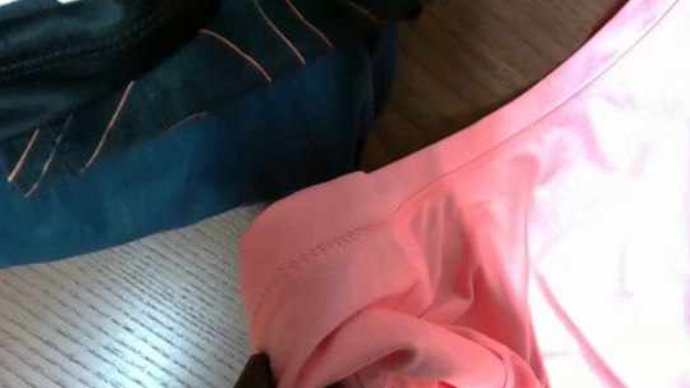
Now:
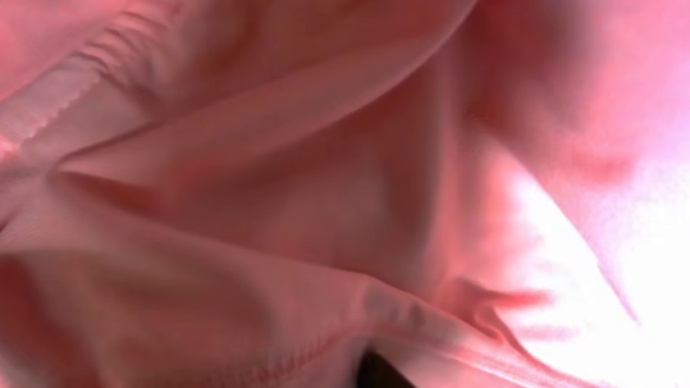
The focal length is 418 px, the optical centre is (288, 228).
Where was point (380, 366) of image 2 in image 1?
on the gripper
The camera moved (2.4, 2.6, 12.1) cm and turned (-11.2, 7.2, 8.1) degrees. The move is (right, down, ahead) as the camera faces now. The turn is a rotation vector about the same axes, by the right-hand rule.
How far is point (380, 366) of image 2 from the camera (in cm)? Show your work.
In image 1: it moves with the camera, so can't triangulate
Depth by eye ≈ 8.3 cm
